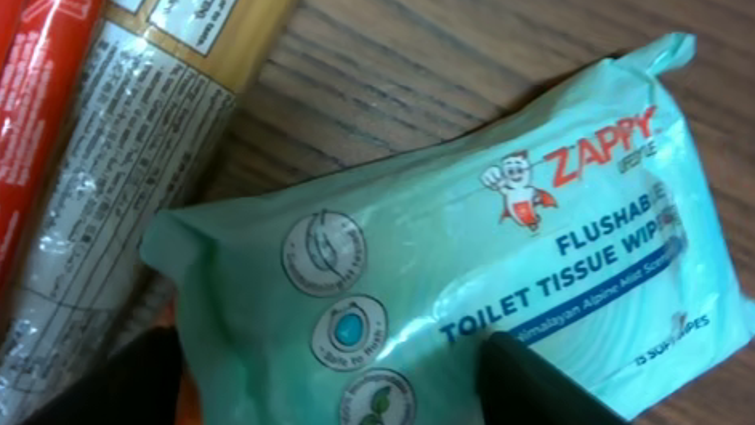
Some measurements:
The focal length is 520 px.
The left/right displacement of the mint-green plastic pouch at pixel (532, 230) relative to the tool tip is 3.8 centimeters right.
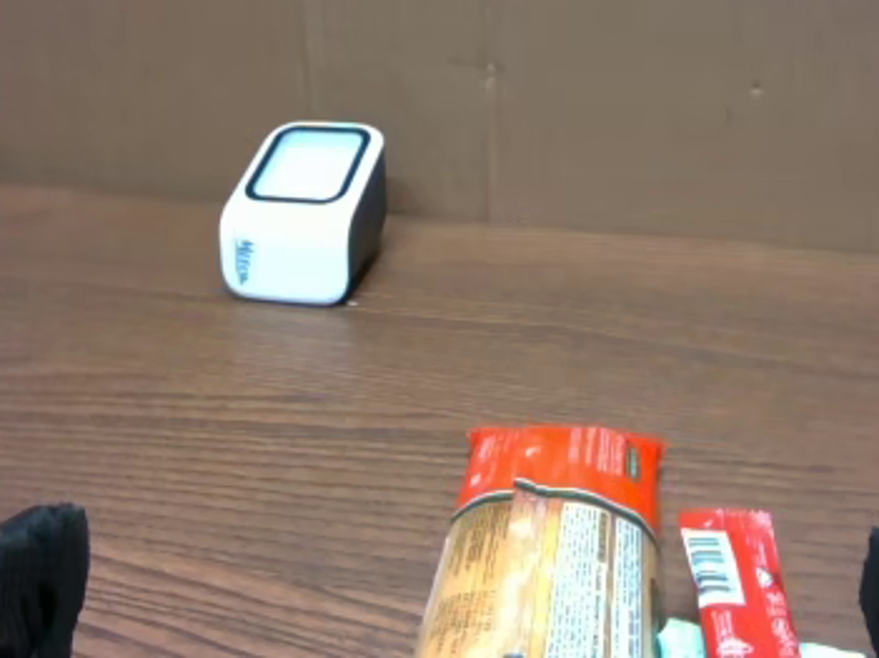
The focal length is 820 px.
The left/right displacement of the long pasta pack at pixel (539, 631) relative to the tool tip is 1.9 centimeters right.
